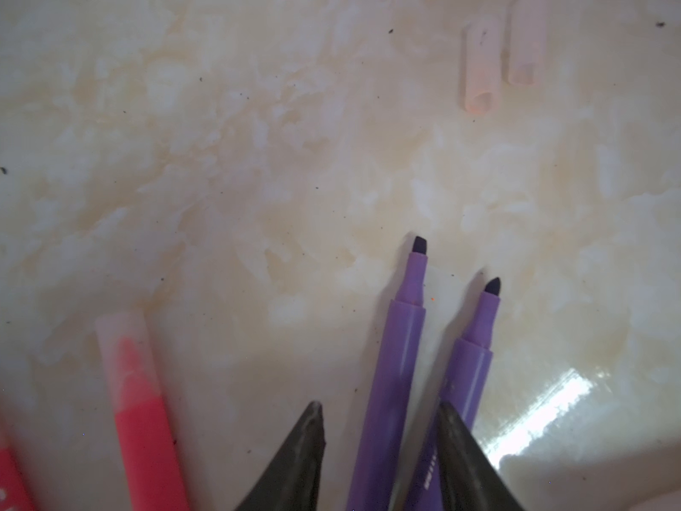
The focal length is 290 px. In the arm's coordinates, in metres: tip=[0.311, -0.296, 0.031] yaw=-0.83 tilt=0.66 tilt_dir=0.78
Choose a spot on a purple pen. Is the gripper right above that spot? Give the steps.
Purple pen: pixel (398, 349)
Going straight down, the gripper lands at: (377, 407)
Offset right in the picture ≈ 0.008 m
Offset up in the picture ≈ 0.019 m
Picture right, in the arm's axes = (cos(yaw), sin(yaw)) = (cos(-0.83), sin(-0.83)) = (0.675, -0.738)
Picture up, in the arm's axes = (-sin(yaw), cos(yaw)) = (0.738, 0.675)
Move = offset right * picture right + offset up * picture up = 0.008 * (0.675, -0.738) + 0.019 * (0.738, 0.675) = (0.019, 0.007) m
Goal = tip + move = (0.311, -0.296) + (0.019, 0.007) = (0.330, -0.289) m
Length of the move = sqrt(0.019^2 + 0.007^2) = 0.02025 m
Lined up (within 0.02 m)? 0.02025 >= 0.02, so no
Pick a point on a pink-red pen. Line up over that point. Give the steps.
Pink-red pen: pixel (143, 425)
Going straight down, the gripper lands at: (377, 407)
Offset right in the picture ≈ -0.090 m
Offset up in the picture ≈ -0.007 m
Picture right, in the arm's axes = (cos(yaw), sin(yaw)) = (cos(-0.83), sin(-0.83)) = (0.675, -0.738)
Picture up, in the arm's axes = (-sin(yaw), cos(yaw)) = (0.738, 0.675)
Move = offset right * picture right + offset up * picture up = -0.090 * (0.675, -0.738) + (-0.007) * (0.738, 0.675) = (-0.066, 0.062) m
Goal = tip + move = (0.311, -0.296) + (-0.066, 0.062) = (0.245, -0.234) m
Length of the move = sqrt((-0.066)^2 + 0.062^2) = 0.091 m
Lined up to begin with (within 0.02 m)? 0.091 >= 0.02, so no
